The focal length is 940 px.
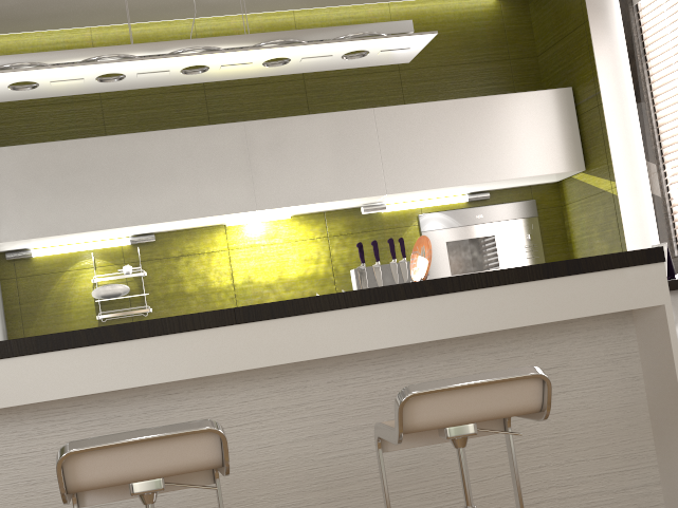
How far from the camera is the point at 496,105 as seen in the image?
15.7 ft

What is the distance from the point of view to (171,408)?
9.80 feet

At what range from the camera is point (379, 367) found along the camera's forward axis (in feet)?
10.4

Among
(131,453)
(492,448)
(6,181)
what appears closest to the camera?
(131,453)

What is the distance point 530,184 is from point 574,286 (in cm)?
201

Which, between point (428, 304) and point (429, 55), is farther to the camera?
point (429, 55)

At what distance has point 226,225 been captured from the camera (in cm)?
472

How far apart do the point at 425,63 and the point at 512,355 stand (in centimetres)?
226

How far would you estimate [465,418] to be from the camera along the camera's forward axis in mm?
2401

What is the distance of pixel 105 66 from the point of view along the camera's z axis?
10.1ft

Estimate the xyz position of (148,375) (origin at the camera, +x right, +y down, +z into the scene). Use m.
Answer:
(-0.57, 0.37, 2.78)

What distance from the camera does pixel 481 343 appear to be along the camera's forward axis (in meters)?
3.26

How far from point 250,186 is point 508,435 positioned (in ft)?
6.91

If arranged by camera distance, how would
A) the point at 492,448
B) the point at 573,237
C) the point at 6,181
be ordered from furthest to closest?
1. the point at 573,237
2. the point at 6,181
3. the point at 492,448

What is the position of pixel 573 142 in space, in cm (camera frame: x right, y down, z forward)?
(119, -56, 486)

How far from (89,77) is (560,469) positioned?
210 centimetres

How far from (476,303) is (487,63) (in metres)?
2.44

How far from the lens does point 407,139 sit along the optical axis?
15.2 ft

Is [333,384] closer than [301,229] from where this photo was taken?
Yes

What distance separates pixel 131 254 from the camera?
4.60m

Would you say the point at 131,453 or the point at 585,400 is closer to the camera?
the point at 131,453

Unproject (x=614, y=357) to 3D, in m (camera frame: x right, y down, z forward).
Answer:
(0.97, 0.37, 3.37)

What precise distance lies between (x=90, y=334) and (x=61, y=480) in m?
0.71
